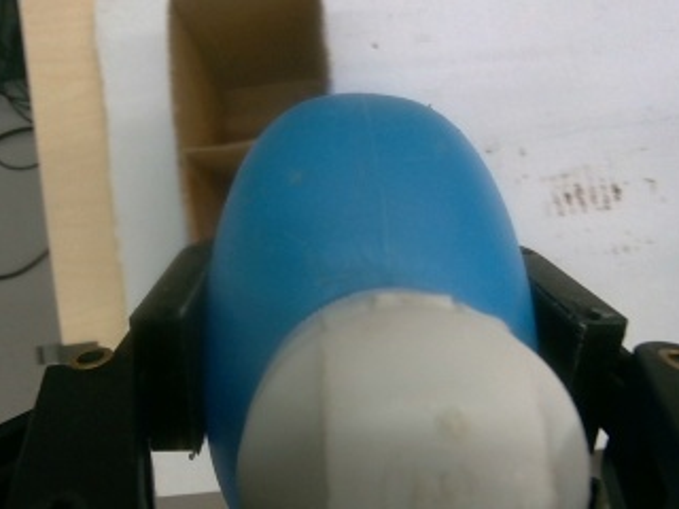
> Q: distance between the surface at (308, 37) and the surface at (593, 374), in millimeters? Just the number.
363
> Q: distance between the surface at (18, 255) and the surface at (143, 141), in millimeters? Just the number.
908
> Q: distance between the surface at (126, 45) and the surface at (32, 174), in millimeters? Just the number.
860
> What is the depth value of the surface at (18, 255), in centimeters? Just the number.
110.6
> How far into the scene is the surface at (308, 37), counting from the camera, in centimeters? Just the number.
37.5
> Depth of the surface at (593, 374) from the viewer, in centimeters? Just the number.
7.9
